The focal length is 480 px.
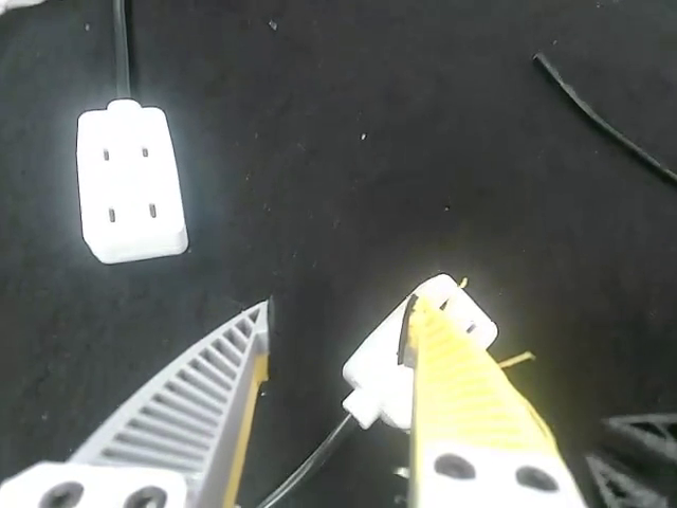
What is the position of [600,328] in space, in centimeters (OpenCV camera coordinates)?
(11.8, 3.5, 20.9)

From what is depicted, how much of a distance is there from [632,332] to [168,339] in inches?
7.63

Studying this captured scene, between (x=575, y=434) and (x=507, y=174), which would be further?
(x=507, y=174)

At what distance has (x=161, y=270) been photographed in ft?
0.569

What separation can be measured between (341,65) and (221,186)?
3.47 inches

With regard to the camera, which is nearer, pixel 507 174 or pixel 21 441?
pixel 21 441

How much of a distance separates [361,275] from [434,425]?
0.112 metres

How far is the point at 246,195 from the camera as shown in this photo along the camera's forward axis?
193 mm

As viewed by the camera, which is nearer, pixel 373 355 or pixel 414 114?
pixel 373 355

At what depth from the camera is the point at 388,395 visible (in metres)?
0.157

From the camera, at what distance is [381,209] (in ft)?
0.683

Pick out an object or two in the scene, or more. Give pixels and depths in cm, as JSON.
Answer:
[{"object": "desk", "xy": [317, 126], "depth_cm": 21.6}]

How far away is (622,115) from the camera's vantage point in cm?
25.9

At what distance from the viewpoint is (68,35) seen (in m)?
0.197

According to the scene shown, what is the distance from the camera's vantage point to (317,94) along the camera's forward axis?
22.2cm

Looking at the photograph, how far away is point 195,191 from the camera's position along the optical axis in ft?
0.615

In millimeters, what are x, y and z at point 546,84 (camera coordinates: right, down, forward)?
(116, -86, 255)

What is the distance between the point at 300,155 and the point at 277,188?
0.021m
